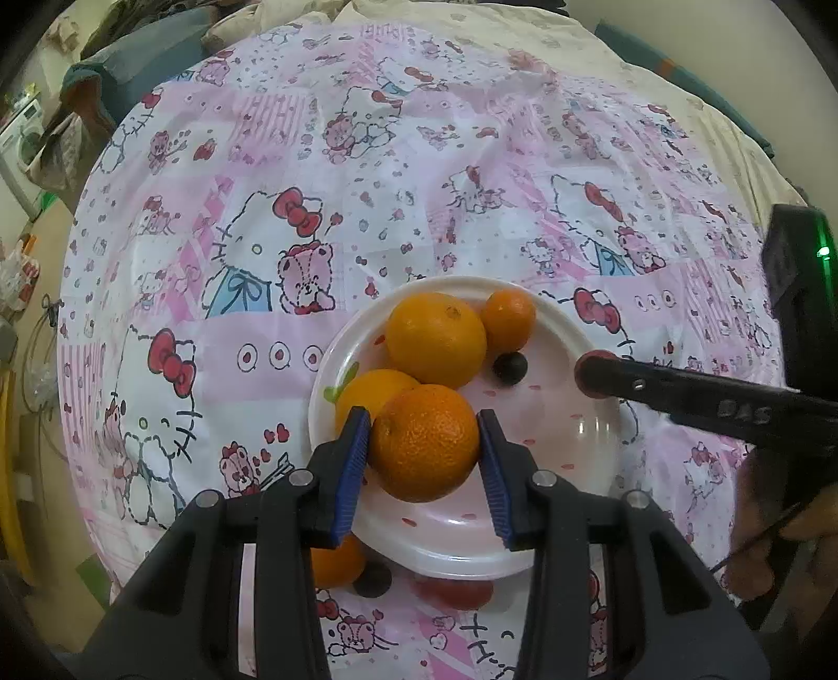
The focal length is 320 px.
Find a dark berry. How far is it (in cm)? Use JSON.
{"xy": [509, 367], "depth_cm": 21.2}
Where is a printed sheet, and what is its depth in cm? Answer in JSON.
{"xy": [367, 157], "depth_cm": 27.9}
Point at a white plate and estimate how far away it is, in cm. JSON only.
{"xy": [576, 471], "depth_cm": 18.3}
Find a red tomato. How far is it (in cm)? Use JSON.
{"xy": [456, 591], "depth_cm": 14.0}
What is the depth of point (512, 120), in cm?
33.8
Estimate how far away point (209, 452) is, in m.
0.160
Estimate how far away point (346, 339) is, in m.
0.198
